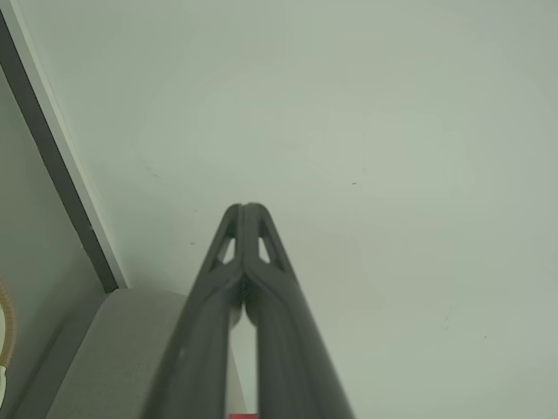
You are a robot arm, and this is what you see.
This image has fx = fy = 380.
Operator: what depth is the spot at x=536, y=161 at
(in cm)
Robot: The depth is 59.0cm.
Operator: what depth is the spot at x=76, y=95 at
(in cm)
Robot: The depth is 56.4cm.
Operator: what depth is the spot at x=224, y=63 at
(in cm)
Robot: The depth is 55.2cm.
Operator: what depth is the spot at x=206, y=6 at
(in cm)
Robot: The depth is 51.1cm.
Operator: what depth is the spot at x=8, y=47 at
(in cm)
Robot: The depth is 51.1cm.
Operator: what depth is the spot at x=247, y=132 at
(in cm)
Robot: The depth is 59.8cm.
